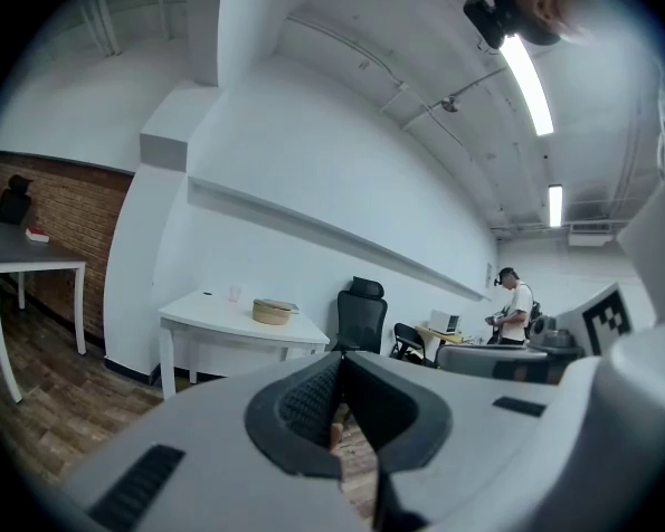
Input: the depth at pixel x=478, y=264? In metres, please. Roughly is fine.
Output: About 2.79 metres
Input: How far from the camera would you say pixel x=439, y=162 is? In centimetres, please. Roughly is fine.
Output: About 213 centimetres
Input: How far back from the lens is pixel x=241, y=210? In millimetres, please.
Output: About 1178 millimetres
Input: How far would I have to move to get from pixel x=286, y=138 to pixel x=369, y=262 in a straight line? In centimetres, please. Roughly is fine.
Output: About 136 centimetres
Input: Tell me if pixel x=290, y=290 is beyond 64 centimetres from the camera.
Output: Yes
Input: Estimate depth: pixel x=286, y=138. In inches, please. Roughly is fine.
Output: About 45 inches
